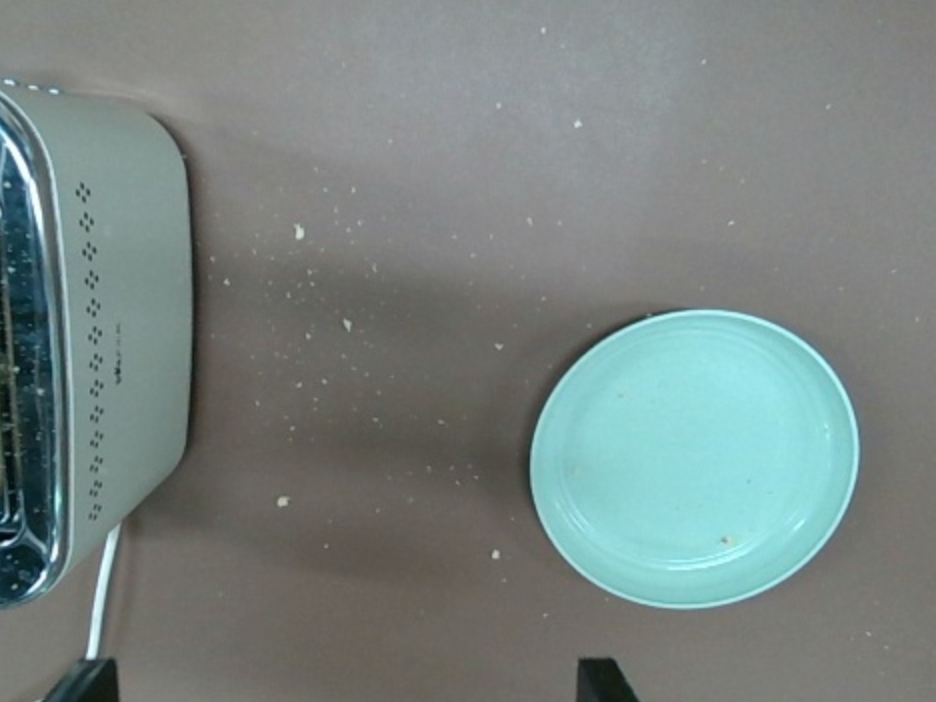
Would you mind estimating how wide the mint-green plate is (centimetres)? 19.9
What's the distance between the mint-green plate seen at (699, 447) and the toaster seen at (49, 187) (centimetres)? 40.1
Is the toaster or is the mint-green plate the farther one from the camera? mint-green plate
